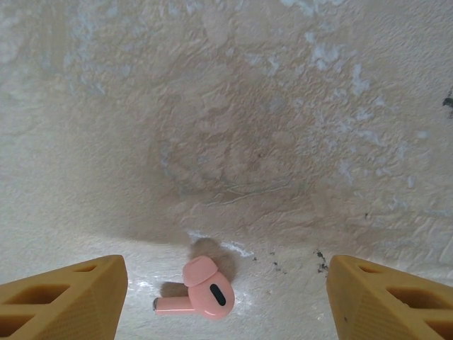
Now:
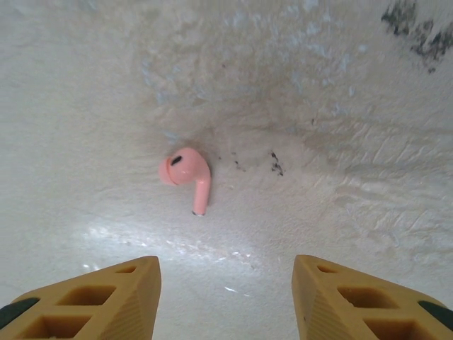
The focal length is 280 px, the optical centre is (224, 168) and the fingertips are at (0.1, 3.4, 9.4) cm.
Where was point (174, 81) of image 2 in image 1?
[199, 173]
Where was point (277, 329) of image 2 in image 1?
out of view
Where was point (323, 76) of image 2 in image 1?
[377, 166]
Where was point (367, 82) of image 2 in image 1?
[429, 172]
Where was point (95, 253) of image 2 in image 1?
out of view
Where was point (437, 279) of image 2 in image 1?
out of view
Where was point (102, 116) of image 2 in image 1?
[111, 213]
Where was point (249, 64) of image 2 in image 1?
[290, 153]
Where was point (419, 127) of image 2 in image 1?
out of view
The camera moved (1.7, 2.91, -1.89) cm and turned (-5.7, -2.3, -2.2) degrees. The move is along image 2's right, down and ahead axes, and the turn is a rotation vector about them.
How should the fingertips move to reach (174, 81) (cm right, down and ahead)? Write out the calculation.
In image 1: (199, 173)
Lens distortion: small
Without the rotation = (199, 173) rotated by (5.7, 2.3, 2.2) degrees = (211, 144)
Disparity in y = 144 - 81 = 63 px
Pixels from centre = 144 - 168 = -24 px
Depth = (focal length * move down - pixels from centre * move ahead) / disparity = (280 * 2.91 - (-24) * (-1.89)) / 63 = (814.8 - 45.36) / 63 = 769.44 / 63 = 12.2 cm
Right of the camera = (x - centre x) * depth / focal length = (174 - 224) * 12.2 / 280 = -2.2 cm
Down from the camera = (y - centre y) * depth / focal length = (81 - 168) * 12.2 / 280 = -3.8 cm
Offset = (right, down, depth) - fingertips = (-2.2, -3.8, 12.2) - (0.1, 3.4, 9.4) = (-2.3, -7.2, 2.8) cm
Between the fingers? no
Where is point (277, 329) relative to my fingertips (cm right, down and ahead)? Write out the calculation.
In image 1: out of view, so can't triangulate
Depth ~ 14.9 cm
Right of the camera ~ 2.9 cm
Down from the camera ~ 8.7 cm
Offset = (right, down, depth) - fingertips = (2.9, 8.7, 14.9) - (0.1, 3.4, 9.4) = (2.8, 5.3, 5.5) cm
Between the fingers? no
